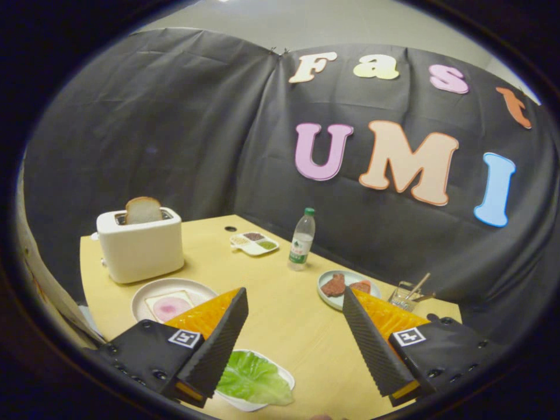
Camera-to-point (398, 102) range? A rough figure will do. 21 inches
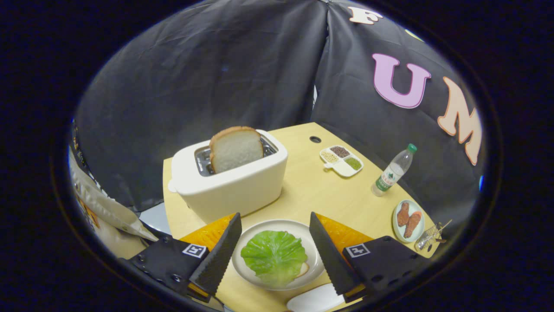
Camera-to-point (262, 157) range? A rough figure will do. 10 inches
